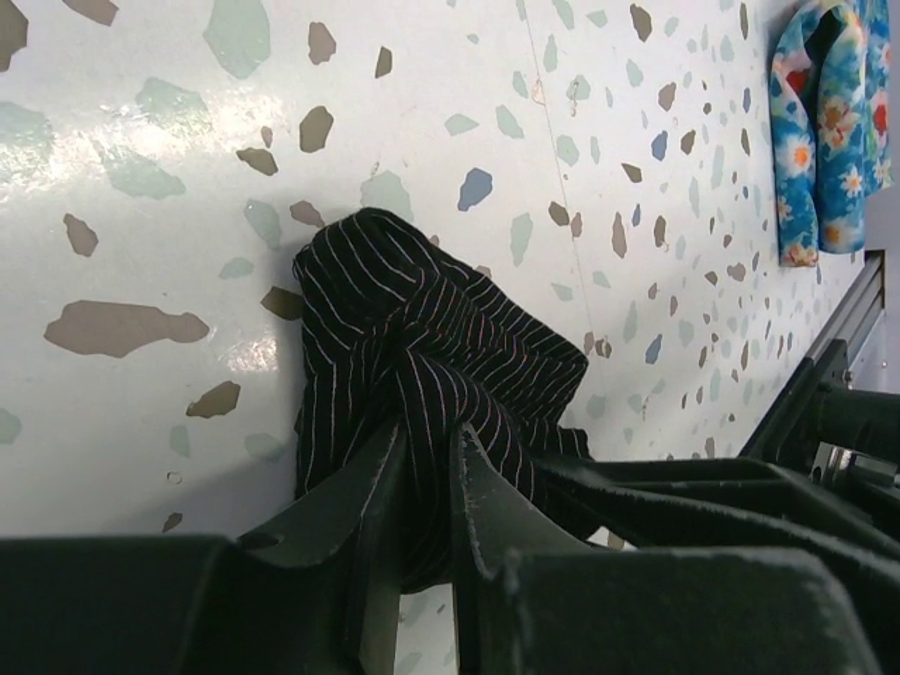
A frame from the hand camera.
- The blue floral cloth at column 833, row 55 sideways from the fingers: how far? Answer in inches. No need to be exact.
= 10 to the right
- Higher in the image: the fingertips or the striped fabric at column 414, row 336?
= the striped fabric at column 414, row 336
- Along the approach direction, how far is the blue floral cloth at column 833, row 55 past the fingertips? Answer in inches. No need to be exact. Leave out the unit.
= 11
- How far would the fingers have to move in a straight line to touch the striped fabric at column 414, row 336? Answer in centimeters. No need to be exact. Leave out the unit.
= 3
